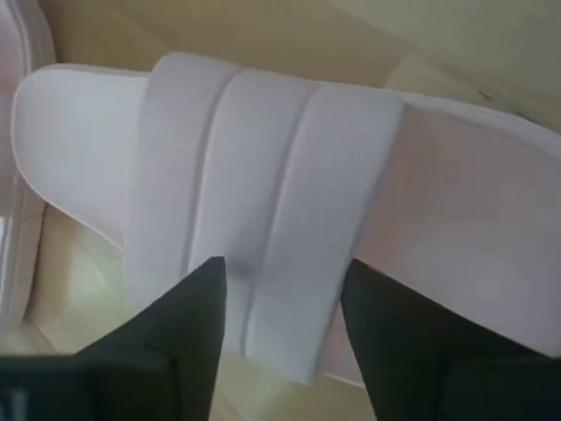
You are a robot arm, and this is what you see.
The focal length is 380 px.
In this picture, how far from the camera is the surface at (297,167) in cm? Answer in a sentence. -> Seen from the camera, the surface at (297,167) lies at a depth of 9.8 centimetres.
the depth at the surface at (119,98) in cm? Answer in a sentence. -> Looking through the camera, the surface at (119,98) is about 15.8 centimetres away.
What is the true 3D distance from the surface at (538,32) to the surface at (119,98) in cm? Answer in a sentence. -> The straight-line distance between the surface at (538,32) and the surface at (119,98) is 15.2 centimetres.
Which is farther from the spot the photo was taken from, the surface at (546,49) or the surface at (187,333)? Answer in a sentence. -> Comparing how far the surface at (546,49) and the surface at (187,333) are from the camera, the farther is the surface at (546,49).
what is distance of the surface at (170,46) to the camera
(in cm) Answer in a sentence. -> The camera sees the surface at (170,46) at a depth of 17.7 centimetres.
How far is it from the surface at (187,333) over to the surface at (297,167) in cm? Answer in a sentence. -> The distance separating the surface at (187,333) and the surface at (297,167) is roughly 5.2 centimetres.
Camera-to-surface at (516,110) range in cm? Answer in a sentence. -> The range from the camera to the surface at (516,110) is 12.2 centimetres.
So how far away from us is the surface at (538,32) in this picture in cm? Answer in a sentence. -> Looking through the camera, the surface at (538,32) is about 11.7 centimetres away.
